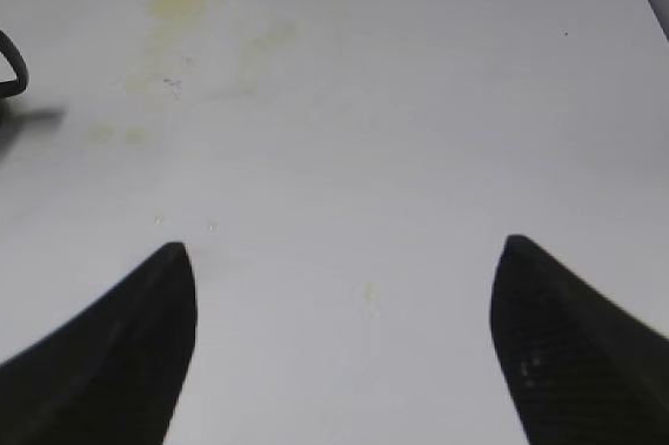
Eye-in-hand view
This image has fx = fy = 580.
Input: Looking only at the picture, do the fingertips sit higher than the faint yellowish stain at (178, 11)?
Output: No
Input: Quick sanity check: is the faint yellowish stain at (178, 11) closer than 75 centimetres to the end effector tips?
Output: Yes
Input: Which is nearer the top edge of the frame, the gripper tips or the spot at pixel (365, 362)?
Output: The gripper tips
